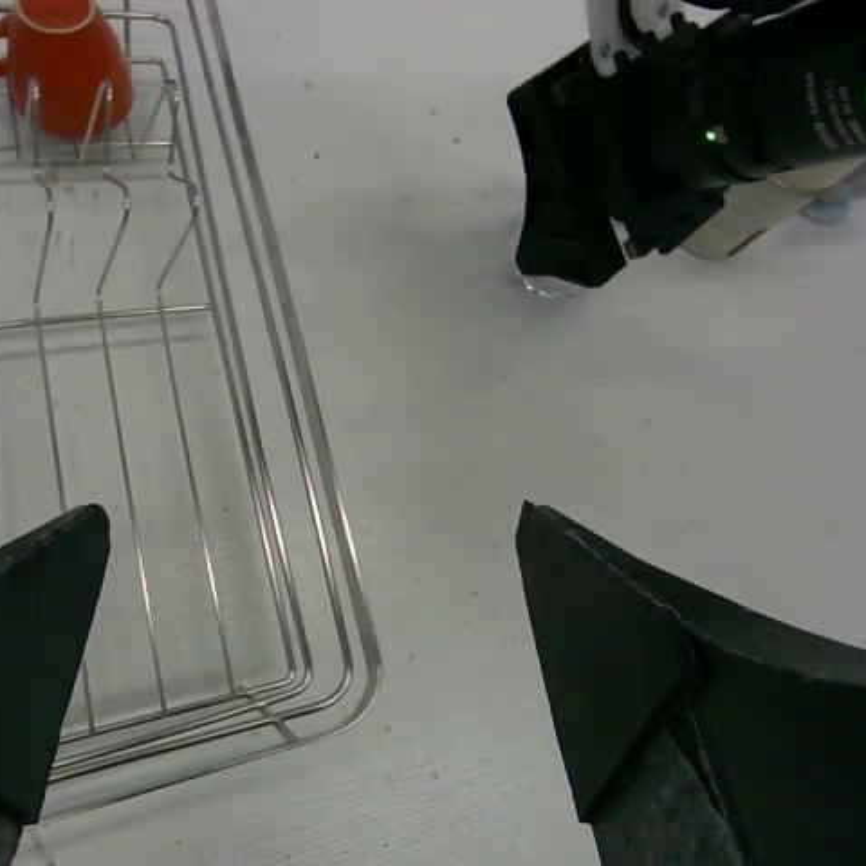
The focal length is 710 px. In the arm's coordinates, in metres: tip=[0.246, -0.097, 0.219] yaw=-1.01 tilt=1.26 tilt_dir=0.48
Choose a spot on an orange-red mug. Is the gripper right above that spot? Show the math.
Orange-red mug: at (64, 44)
Where the gripper would land: (217, 660)
Gap right in the image ≈ -0.101 m
Gap up in the image ≈ 0.275 m
Image right, in the arm's axes = (cos(yaw), sin(yaw)) = (cos(-1.01), sin(-1.01)) = (0.532, -0.847)
Image up, in the arm's axes = (-sin(yaw), cos(yaw)) = (0.847, 0.532)
Move = gap right × image right + gap up × image up = -0.101 × (0.532, -0.847) + 0.275 × (0.847, 0.532) = (0.179, 0.232) m
Goal = tip + move = (0.246, -0.097) + (0.179, 0.232) = (0.425, 0.135) m
Distance to move = √(0.179² + 0.232²) = 0.293 m
Lined up (within 0.02 m)? 0.293 ≥ 0.02, so no
